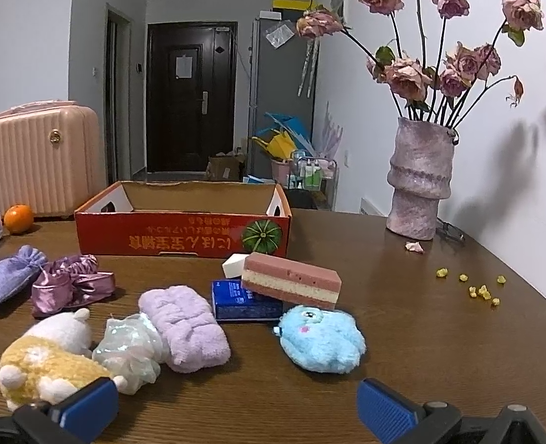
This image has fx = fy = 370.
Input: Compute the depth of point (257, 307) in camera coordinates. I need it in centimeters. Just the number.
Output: 39.2
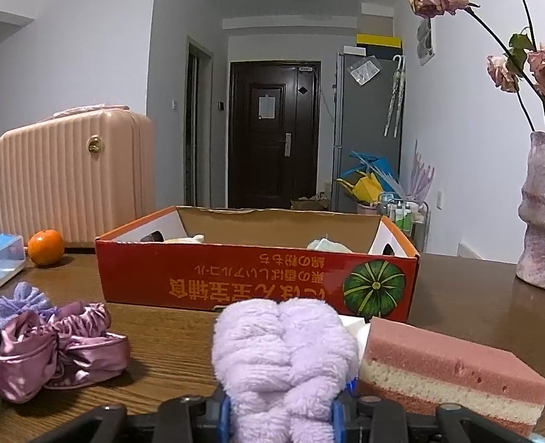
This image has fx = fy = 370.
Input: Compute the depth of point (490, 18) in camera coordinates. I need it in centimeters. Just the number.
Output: 107.2
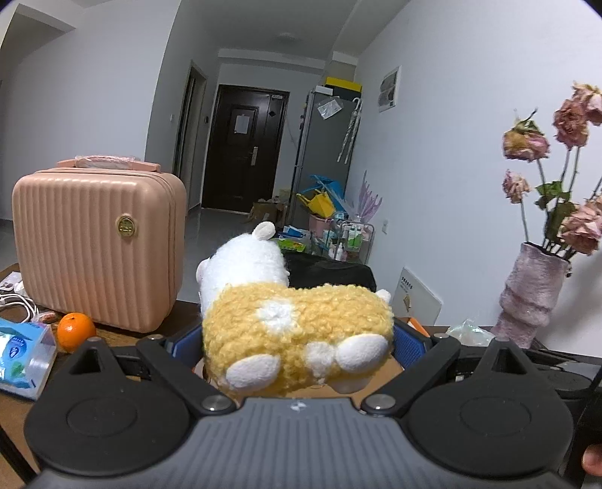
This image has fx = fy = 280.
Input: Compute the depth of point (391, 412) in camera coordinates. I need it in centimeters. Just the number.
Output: 5.6
